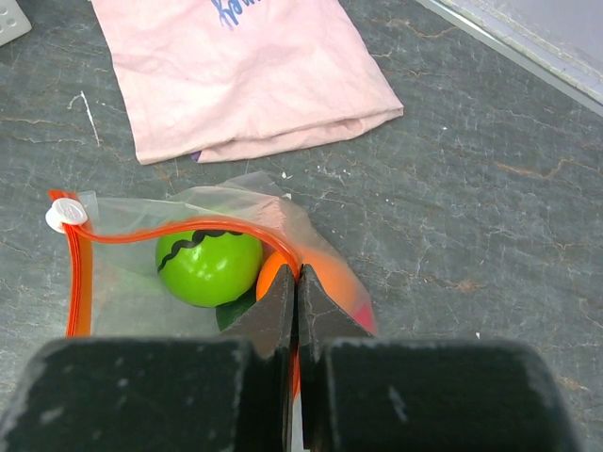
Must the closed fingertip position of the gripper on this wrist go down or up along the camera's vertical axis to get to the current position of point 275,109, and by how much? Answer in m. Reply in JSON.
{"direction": "up", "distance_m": 0.147}

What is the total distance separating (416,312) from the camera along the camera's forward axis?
408 mm

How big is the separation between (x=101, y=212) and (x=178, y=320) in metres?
0.135

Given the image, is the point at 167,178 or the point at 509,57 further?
the point at 509,57

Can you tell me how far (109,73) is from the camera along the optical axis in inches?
16.15

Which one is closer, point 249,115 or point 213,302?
point 213,302

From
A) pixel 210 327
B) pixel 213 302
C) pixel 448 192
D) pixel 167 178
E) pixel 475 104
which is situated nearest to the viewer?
pixel 213 302

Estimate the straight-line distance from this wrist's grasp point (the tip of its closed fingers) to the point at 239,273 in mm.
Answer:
138

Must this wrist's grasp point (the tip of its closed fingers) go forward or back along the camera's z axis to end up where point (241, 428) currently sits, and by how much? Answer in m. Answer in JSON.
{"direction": "back", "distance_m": 0.113}

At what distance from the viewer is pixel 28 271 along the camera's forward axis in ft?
1.149

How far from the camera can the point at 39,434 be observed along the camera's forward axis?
0.029m

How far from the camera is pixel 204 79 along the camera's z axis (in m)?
0.414

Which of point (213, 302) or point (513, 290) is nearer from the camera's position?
point (213, 302)

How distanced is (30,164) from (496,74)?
58.3cm

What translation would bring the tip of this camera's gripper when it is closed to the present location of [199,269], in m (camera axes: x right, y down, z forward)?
(-0.072, 0.014, 0.117)

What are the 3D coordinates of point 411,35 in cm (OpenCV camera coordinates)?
(15.0, -26.1, 49.6)

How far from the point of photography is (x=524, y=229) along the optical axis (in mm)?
456

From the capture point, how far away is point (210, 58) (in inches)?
16.53

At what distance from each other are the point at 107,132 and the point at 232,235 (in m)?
0.226

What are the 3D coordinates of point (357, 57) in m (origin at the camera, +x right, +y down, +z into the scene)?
(0.068, -0.204, 0.441)

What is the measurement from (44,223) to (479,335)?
0.477 meters

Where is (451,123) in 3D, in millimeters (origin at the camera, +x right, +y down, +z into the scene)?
(195, -134, 474)

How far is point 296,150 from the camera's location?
1.401 ft

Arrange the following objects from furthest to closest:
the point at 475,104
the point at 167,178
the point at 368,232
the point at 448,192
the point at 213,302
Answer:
the point at 475,104, the point at 448,192, the point at 368,232, the point at 167,178, the point at 213,302

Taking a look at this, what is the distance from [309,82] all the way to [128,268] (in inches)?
11.04

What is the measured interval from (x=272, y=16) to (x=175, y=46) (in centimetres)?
12.1

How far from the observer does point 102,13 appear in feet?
1.337
